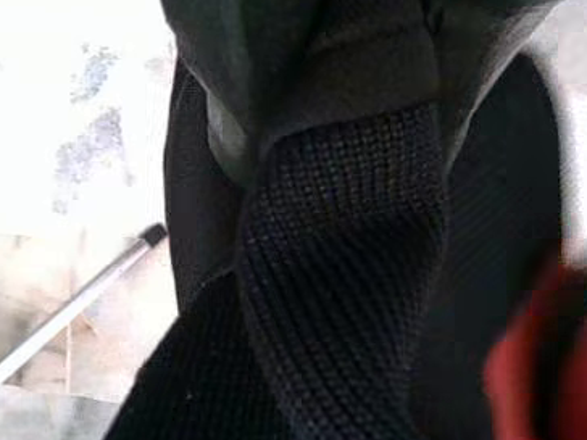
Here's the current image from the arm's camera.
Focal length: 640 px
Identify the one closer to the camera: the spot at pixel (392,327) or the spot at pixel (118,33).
the spot at pixel (392,327)
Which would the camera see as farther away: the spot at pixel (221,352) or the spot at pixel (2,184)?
the spot at pixel (2,184)
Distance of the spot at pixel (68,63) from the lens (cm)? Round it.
83 cm
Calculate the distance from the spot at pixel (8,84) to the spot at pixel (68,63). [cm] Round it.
10 cm
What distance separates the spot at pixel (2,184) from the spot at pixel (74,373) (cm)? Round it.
34 cm
